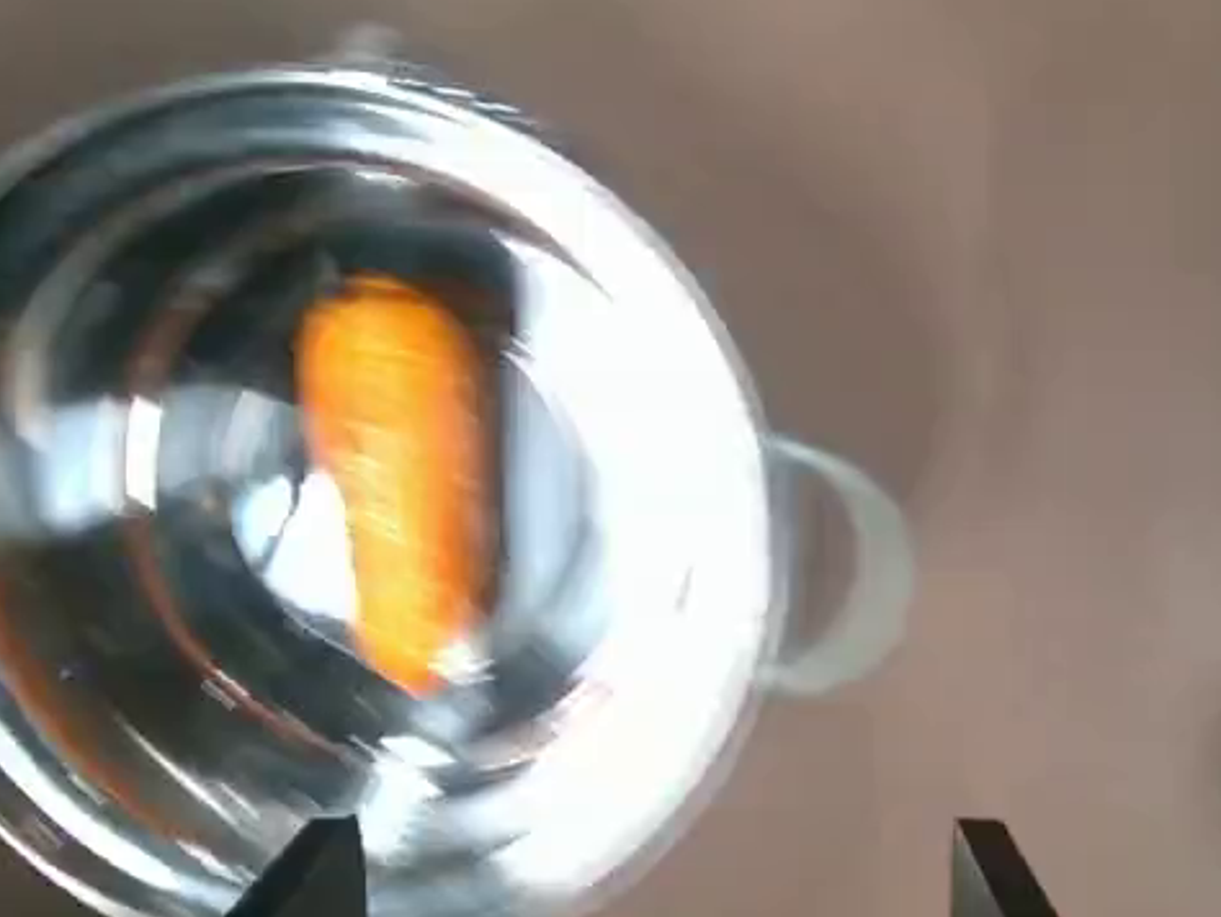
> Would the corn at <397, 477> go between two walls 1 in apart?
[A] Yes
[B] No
[B]
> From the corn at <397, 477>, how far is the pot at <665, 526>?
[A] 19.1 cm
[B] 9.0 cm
[B]
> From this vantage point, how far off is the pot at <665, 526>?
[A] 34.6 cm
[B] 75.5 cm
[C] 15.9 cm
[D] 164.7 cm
[A]
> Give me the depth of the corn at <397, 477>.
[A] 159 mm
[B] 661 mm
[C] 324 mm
[C]
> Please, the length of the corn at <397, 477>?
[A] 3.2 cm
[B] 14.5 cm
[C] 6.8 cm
[B]
